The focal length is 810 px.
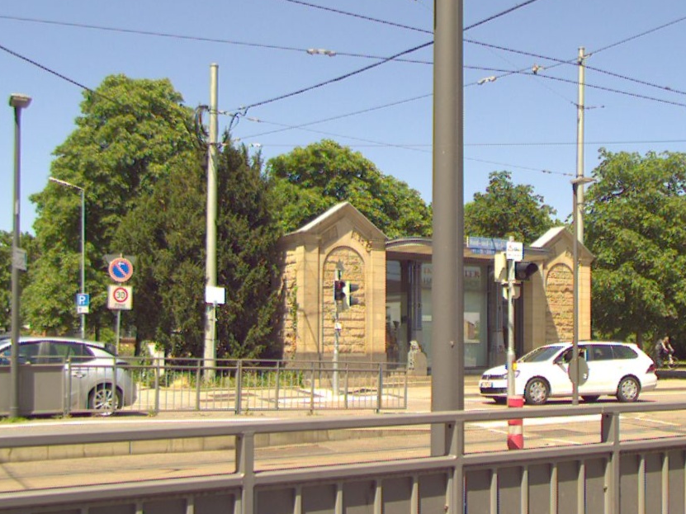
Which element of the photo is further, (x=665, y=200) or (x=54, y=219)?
(x=54, y=219)

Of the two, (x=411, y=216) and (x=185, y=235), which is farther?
(x=411, y=216)

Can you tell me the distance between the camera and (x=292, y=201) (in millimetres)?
43336

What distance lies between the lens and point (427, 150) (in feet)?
8.95

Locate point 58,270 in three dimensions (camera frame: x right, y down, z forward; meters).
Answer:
(-12.97, 0.61, 37.36)

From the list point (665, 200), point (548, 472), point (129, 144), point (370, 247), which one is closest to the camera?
point (548, 472)

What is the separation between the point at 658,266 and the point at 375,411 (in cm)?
2084

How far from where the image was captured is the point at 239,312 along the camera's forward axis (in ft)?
79.1

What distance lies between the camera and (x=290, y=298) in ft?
80.0

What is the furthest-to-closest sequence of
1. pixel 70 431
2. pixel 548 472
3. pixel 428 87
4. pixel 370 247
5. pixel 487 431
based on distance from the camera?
pixel 370 247, pixel 487 431, pixel 70 431, pixel 548 472, pixel 428 87

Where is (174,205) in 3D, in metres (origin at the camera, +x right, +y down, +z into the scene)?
(-4.92, -1.40, 24.00)

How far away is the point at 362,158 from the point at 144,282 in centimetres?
2244

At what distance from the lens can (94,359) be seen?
12833mm

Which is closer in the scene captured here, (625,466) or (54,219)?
(625,466)

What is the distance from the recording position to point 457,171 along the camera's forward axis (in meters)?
2.69

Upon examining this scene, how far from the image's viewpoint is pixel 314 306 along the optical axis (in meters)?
24.1

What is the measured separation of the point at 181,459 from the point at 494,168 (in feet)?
112

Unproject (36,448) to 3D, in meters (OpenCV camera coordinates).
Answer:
(-3.73, 2.24, 9.81)

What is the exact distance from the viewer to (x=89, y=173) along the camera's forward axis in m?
37.7

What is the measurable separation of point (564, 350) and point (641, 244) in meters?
14.5

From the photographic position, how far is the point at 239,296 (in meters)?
24.0

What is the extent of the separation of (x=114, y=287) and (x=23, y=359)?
313 inches

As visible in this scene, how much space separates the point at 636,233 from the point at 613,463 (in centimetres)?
2603
